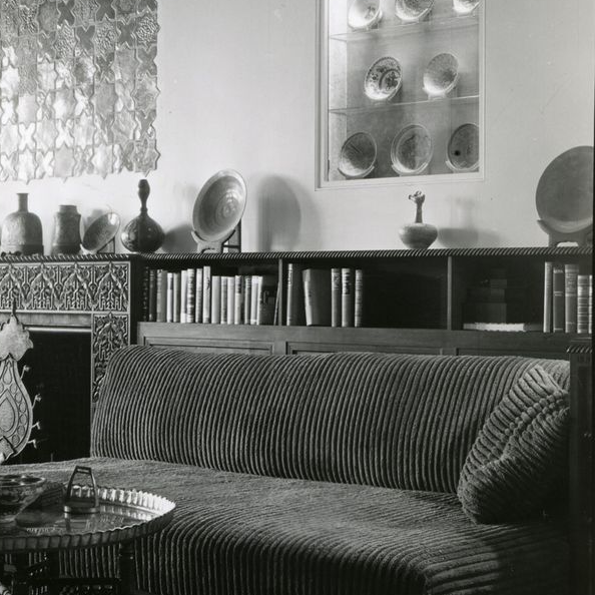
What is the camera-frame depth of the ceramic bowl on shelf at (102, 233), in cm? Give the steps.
Edges: (100, 211), (100, 254)
Physical size across the line of sight: about 22.7 cm
Size in pixels = 254 - 211 = 43 px
Focal length: about 1300 px
Distance from the camera = focal length * physical size / size in pixels = 1300 * 22.7 / 43 = 686.3 cm
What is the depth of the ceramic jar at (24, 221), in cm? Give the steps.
Edges: (22, 192), (22, 257)
Physical size across the line of sight: about 34.4 cm
Size in pixels = 257 - 192 = 65 px
Distance from the camera = focal length * physical size / size in pixels = 1300 * 34.4 / 65 = 688.0 cm
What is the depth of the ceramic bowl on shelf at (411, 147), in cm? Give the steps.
Edges: (412, 124), (412, 176)
Physical size across the line of sight: about 22.7 cm
Size in pixels = 176 - 124 = 52 px
Distance from the camera = focal length * physical size / size in pixels = 1300 * 22.7 / 52 = 567.5 cm
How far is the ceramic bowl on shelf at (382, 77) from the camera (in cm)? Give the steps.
Edges: (383, 57), (383, 103)
Physical size across the line of sight: about 20.7 cm
Size in pixels = 103 - 57 = 46 px
Distance from the camera = focal length * physical size / size in pixels = 1300 * 20.7 / 46 = 585.0 cm
